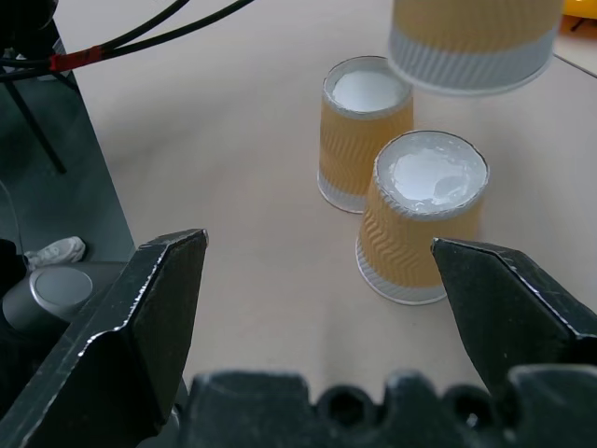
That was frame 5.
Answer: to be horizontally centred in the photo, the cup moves left.
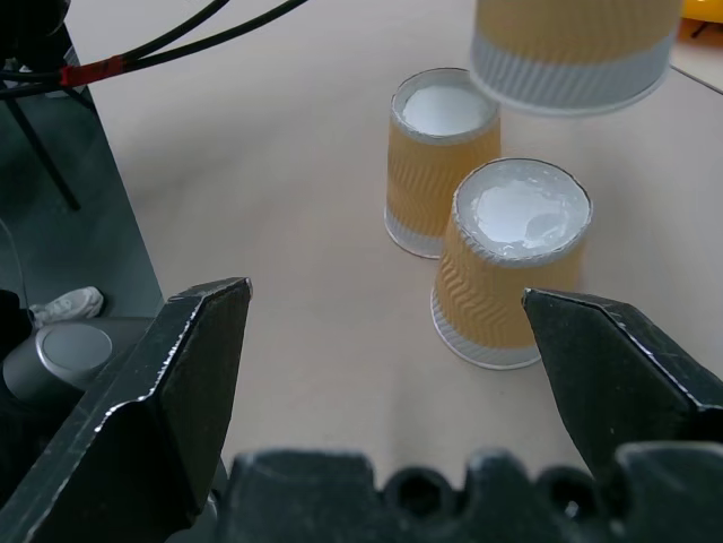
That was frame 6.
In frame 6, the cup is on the right.
